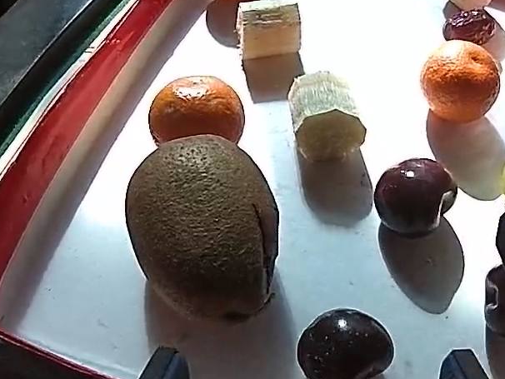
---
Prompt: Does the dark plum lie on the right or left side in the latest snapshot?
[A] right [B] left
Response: A

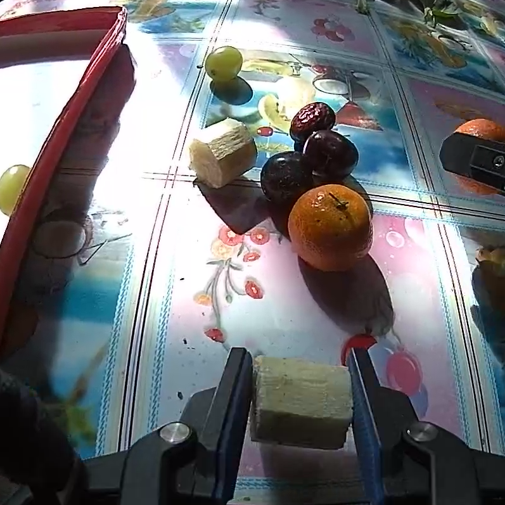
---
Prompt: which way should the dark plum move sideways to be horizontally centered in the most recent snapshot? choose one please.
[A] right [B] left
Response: B

